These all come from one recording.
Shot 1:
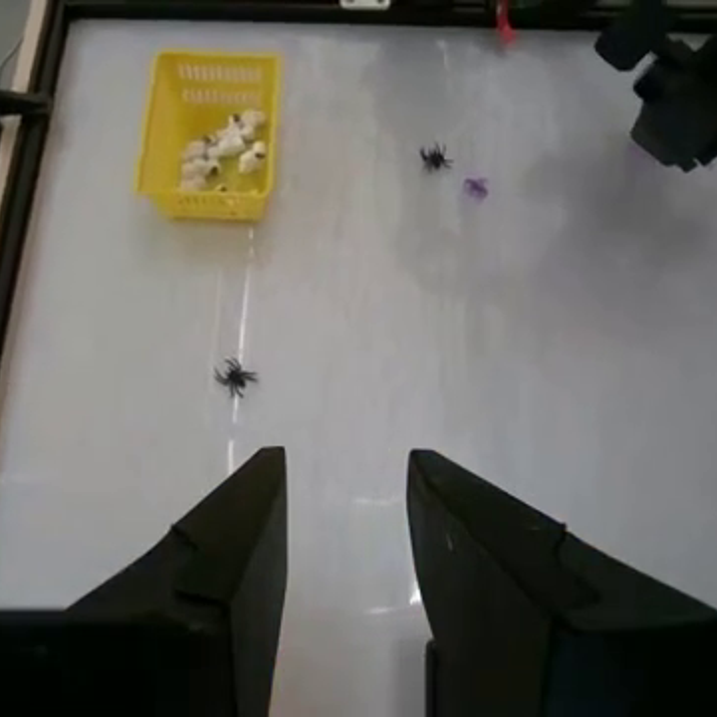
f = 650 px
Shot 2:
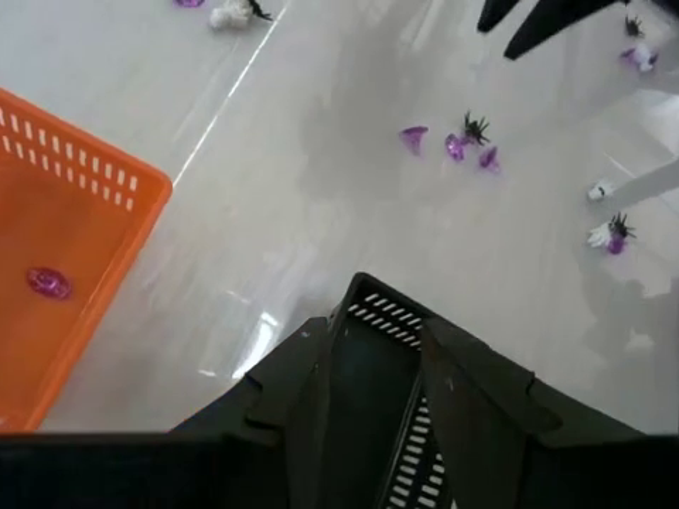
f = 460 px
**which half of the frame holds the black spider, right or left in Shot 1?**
Left

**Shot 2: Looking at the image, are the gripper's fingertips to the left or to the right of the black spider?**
Left

